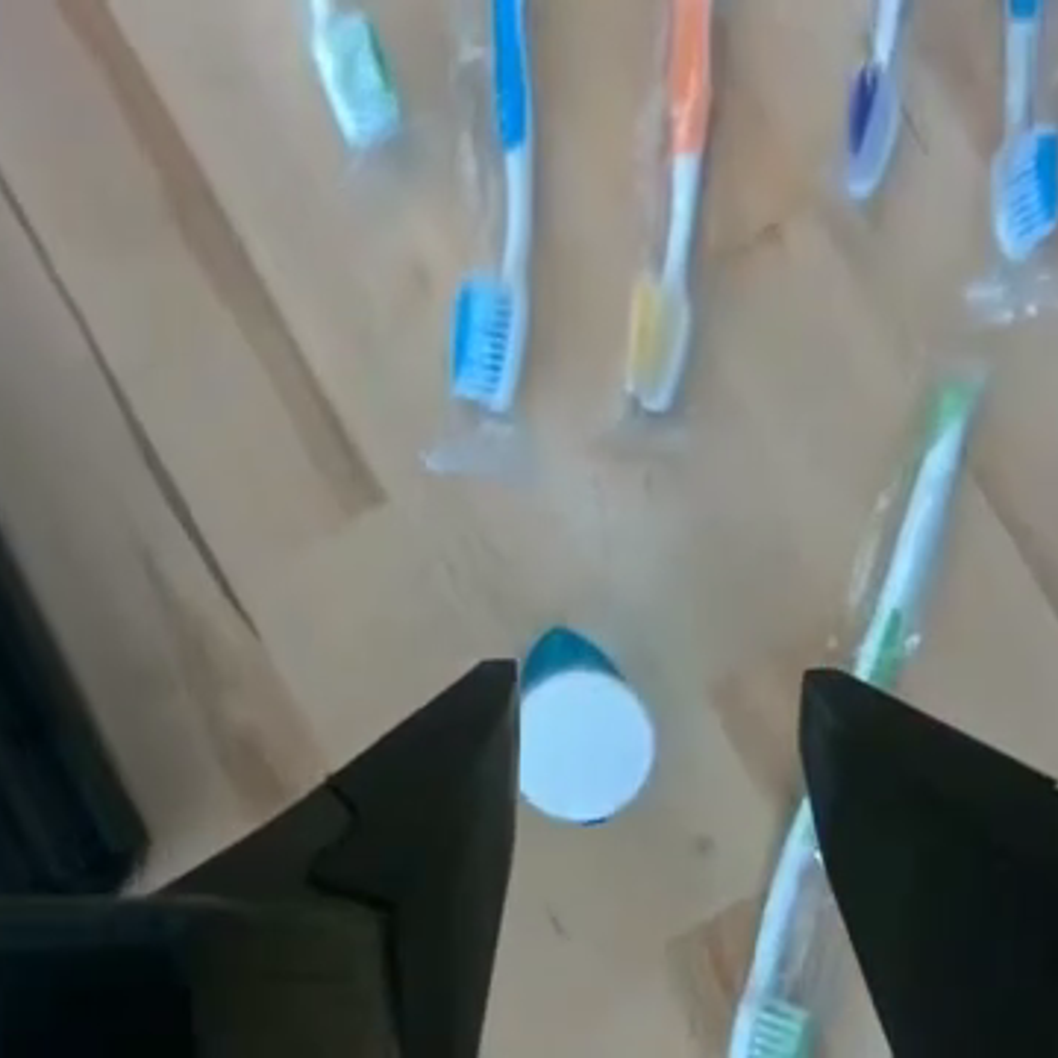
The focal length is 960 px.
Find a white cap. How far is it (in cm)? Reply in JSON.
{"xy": [589, 745], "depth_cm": 17.3}
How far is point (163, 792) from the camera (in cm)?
24.0
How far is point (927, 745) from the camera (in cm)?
8.3
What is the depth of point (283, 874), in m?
0.060
